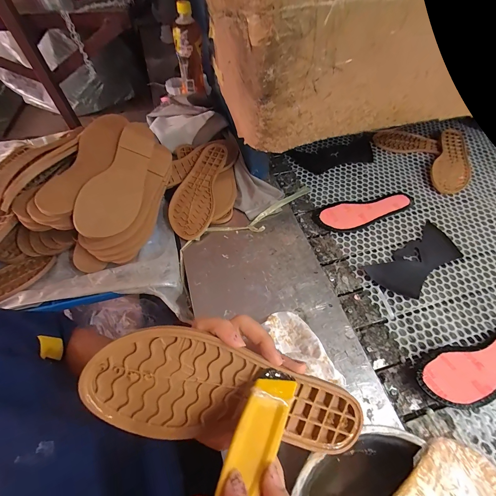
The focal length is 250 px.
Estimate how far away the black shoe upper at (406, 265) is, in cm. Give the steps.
Opposite edges: (384, 288), (444, 233)
Real size ≈ 16.2 cm
Apparent size = sqrt((444 - 384)^2 + (288 - 233)^2) = 81 px
Distance from the camera = focal length * real size / apparent size = 250 * 16.2 / 81 = 50.0 cm
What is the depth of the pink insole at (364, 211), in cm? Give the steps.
Opposite edges: (314, 220), (412, 204)
Real size ≈ 21.9 cm
Apparent size = sqrt((412 - 314)^2 + (220 - 204)^2) = 99 px
Distance from the camera = focal length * real size / apparent size = 250 * 21.9 / 99 = 55.3 cm
